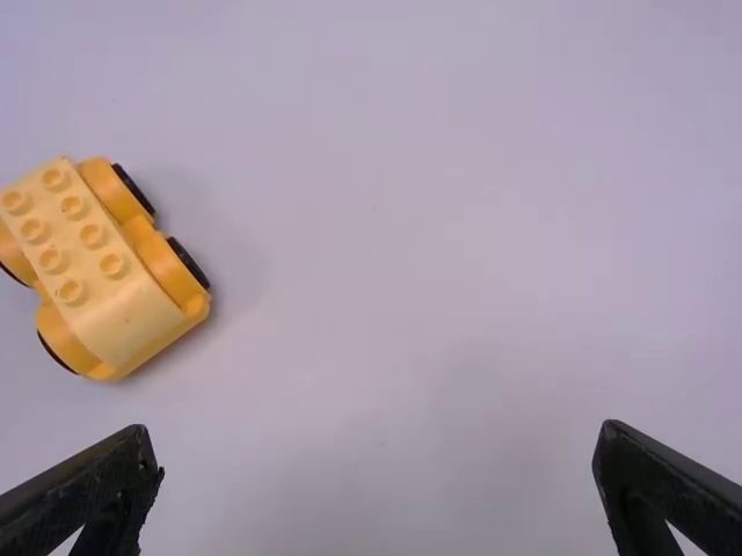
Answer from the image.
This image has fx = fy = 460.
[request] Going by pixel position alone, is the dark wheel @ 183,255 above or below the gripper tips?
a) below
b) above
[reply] b)
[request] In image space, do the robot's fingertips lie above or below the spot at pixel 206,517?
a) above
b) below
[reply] a)
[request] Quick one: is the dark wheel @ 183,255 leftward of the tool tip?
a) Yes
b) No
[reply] a)
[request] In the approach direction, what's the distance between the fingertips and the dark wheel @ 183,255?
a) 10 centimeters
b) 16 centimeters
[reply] a)
